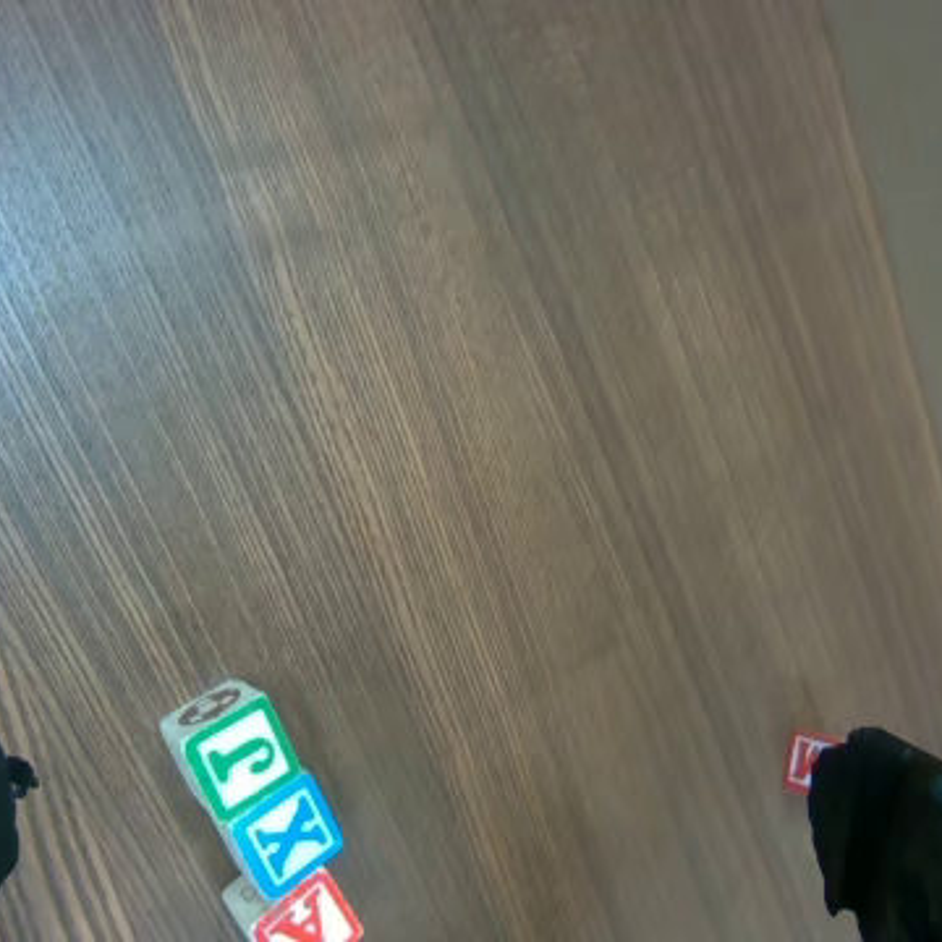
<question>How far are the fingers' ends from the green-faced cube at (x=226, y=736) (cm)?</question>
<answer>The green-faced cube at (x=226, y=736) is 17.9 centimetres away.</answer>
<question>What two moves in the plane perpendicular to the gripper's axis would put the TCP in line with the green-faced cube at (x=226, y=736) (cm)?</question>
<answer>Move 6.1 centimetres to the left and 11.3 centimetres down.</answer>
